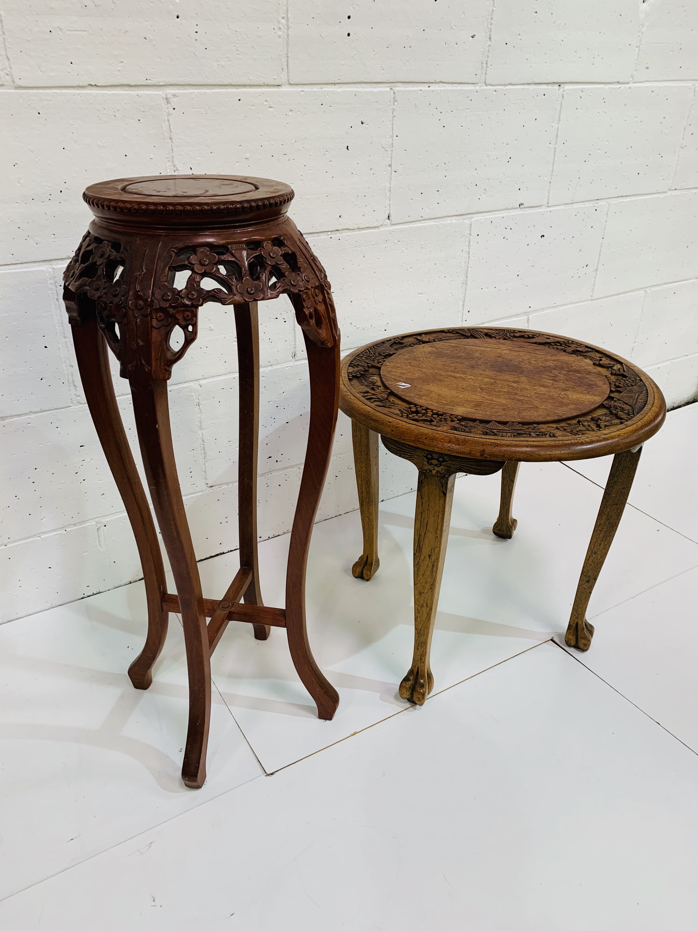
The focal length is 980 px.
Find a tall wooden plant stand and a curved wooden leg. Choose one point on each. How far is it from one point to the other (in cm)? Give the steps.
Tall wooden plant stand: at (142, 343), depth ≈ 131.9 cm
Curved wooden leg: at (179, 561), depth ≈ 150.1 cm
Difference in the image plane ≈ 31.2 cm
Depth difference = 150.1 - 131.9 = 18.2 cm
Straight-line distance = sqrt(difference in the image plane^2 + depth difference^2) = sqrt(31.2^2 + 18.2^2) = 36.1 cm
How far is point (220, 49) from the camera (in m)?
1.742
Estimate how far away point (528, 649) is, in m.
1.917
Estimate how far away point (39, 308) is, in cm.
176.3
